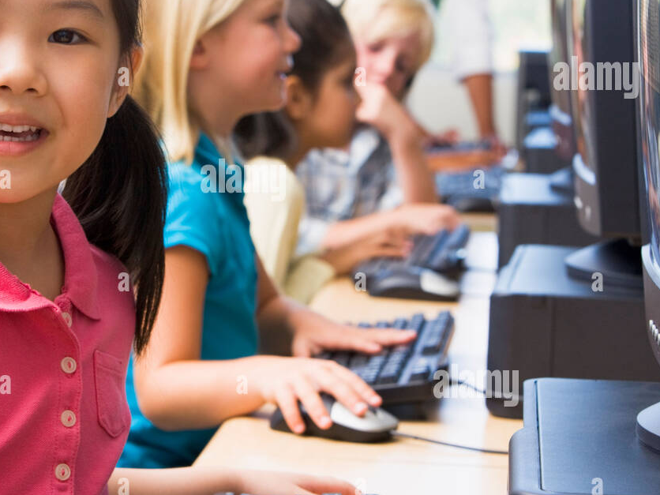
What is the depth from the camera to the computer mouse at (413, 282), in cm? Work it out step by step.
Edge pixels: (366, 279), (460, 286)
True size parallel to the image plane ≈ 14.3 cm
Size in pixels = sqrt((460 - 366)^2 + (286 - 279)^2) = 94 px
Focal length ≈ 1150 px
Distance from the camera = focal length * true size / size in pixels = 1150 * 14.3 / 94 = 174.9 cm
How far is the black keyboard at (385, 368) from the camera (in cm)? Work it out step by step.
Edge pixels: (318, 357), (450, 342)
True size parallel to the image plane ≈ 14.0 cm
Size in pixels = sqrt((450 - 318)^2 + (357 - 342)^2) = 133 px
Distance from the camera = focal length * true size / size in pixels = 1150 * 14.0 / 133 = 121.1 cm
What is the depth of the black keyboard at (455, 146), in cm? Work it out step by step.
Edge pixels: (428, 146), (491, 145)
True size parallel to the image plane ≈ 17.7 cm
Size in pixels = sqrt((491 - 428)^2 + (146 - 145)^2) = 63 px
Distance from the camera = focal length * true size / size in pixels = 1150 * 17.7 / 63 = 323.1 cm
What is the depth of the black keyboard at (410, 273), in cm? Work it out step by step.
Edge pixels: (356, 269), (465, 269)
True size parallel to the image plane ≈ 17.5 cm
Size in pixels = 465 - 356 = 109 px
Distance from the camera = focal length * true size / size in pixels = 1150 * 17.5 / 109 = 184.6 cm
